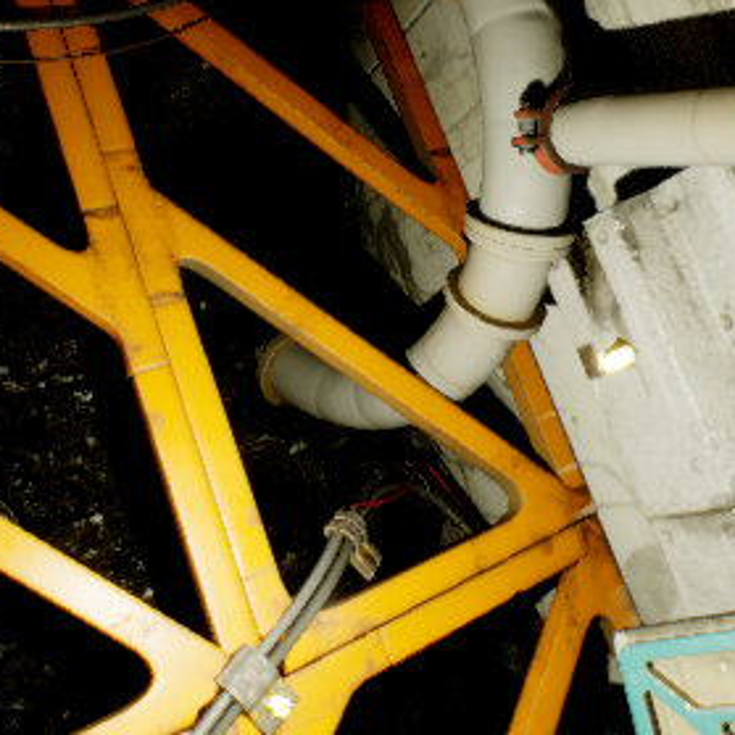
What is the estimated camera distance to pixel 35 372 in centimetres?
584

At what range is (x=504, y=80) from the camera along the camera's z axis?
4207 millimetres

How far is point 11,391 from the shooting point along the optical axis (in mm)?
5742

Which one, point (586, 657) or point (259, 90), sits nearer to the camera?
point (259, 90)

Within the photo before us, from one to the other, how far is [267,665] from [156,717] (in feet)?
1.80

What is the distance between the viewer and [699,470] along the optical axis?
423 centimetres

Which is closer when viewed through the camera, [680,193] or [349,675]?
[680,193]

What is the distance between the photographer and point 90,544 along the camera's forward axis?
5.81 m

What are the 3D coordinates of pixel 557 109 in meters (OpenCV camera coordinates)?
(0.96, -1.32, 4.11)

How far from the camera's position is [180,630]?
4.30m

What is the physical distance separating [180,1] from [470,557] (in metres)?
3.80

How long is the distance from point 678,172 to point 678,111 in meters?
0.83

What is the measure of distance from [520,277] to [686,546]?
1.63m

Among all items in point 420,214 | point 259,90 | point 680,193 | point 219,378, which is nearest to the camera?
point 680,193

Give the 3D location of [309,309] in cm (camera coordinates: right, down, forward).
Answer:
(-34, -37, 500)

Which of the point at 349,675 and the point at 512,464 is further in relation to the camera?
the point at 512,464

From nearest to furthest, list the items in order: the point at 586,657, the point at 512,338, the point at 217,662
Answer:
the point at 217,662, the point at 512,338, the point at 586,657

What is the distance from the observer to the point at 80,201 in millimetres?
4547

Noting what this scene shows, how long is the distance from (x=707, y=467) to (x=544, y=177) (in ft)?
5.44

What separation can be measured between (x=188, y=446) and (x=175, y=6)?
2739 millimetres

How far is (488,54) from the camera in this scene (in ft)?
13.9

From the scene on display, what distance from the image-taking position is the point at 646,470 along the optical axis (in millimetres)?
4530

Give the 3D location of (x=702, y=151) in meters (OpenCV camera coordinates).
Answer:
(1.43, -0.94, 3.49)
